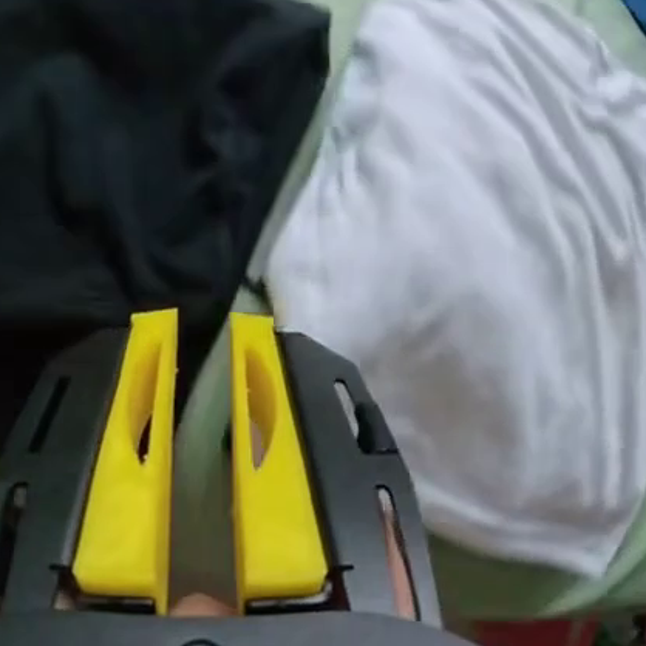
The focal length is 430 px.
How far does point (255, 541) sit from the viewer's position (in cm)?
6.4

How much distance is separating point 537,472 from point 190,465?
0.562 ft

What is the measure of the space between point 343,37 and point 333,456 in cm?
32.2

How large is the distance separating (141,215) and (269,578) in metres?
0.19

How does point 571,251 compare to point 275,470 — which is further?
point 571,251

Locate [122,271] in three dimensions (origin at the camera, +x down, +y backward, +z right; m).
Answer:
(-0.026, -0.190, -0.096)

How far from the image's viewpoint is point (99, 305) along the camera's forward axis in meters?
0.18

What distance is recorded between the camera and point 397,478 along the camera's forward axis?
0.263 feet

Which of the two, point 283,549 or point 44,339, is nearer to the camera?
point 283,549

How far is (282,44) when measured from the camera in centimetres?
25.9

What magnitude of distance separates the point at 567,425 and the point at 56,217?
280mm

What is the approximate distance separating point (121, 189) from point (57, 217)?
36 millimetres

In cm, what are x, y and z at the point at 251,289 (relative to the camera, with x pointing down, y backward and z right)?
(-1.7, -21.7, -3.6)

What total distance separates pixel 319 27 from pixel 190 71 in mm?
101

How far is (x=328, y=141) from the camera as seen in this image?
0.22 meters

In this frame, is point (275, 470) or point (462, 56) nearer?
point (275, 470)

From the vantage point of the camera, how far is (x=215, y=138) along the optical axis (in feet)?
0.71

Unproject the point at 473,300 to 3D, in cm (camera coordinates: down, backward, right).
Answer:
(-0.9, -17.3, 6.2)

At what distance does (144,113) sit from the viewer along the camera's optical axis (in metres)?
0.22

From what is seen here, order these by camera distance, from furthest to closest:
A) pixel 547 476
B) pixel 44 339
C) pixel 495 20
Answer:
pixel 495 20
pixel 547 476
pixel 44 339

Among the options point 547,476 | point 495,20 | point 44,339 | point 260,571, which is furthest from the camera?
point 495,20

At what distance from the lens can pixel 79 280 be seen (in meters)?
0.18

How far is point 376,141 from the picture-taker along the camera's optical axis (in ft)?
0.62
